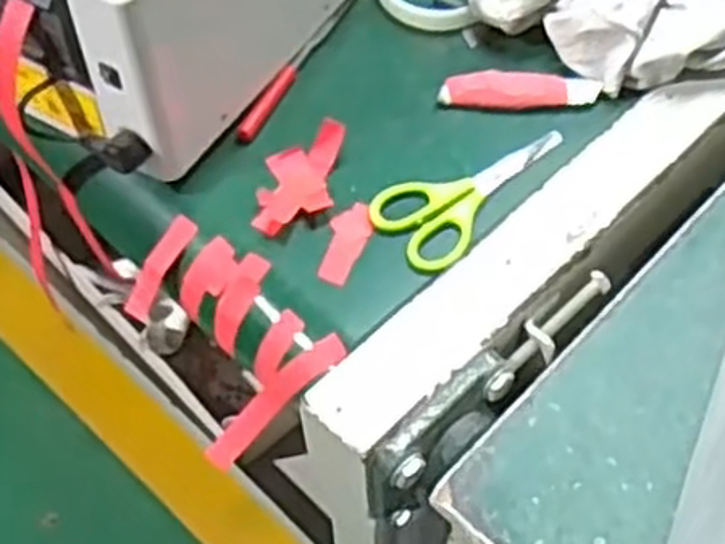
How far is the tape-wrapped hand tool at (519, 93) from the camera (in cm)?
66.5
